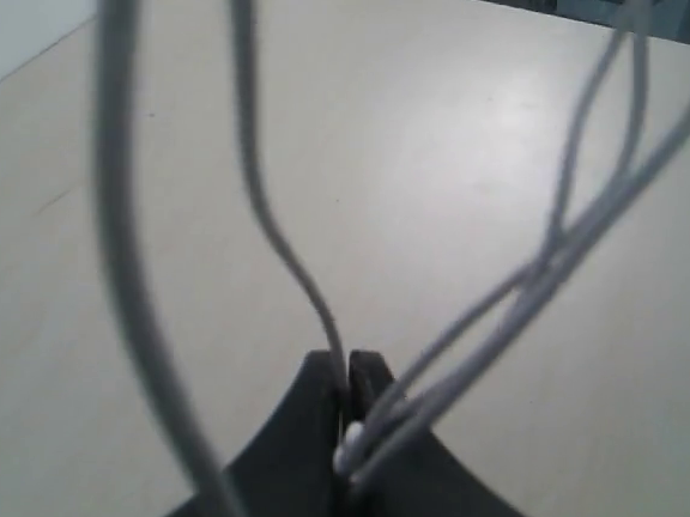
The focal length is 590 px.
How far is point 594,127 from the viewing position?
53.0 cm

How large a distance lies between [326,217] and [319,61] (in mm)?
221

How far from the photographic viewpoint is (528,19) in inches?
26.25

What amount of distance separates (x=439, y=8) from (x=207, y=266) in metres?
0.448

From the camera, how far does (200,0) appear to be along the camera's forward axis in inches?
25.61

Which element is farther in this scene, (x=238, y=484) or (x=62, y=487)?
(x=62, y=487)

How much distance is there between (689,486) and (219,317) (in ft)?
0.902

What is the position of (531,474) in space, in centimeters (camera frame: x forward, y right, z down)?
(31.4, 9.7, 11.2)

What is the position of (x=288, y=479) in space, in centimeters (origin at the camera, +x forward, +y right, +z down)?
(7.4, -0.7, 2.7)

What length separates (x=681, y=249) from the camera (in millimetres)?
430

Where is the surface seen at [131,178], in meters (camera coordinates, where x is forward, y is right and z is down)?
(0.450, -0.163, -0.061)

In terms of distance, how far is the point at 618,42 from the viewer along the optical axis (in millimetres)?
631

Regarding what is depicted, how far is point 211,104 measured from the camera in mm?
521

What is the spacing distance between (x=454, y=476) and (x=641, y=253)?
1.329 feet

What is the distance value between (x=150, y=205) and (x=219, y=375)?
15.6 cm

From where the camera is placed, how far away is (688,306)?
39.5cm

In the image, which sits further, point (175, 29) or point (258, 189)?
point (175, 29)

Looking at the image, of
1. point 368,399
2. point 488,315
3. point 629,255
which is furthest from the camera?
point 629,255

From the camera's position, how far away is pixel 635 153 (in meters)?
0.506

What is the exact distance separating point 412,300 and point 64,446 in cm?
21.5

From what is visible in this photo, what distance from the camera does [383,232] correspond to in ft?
1.400

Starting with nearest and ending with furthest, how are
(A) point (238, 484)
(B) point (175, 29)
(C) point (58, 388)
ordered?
1. (A) point (238, 484)
2. (C) point (58, 388)
3. (B) point (175, 29)

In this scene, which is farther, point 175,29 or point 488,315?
point 175,29
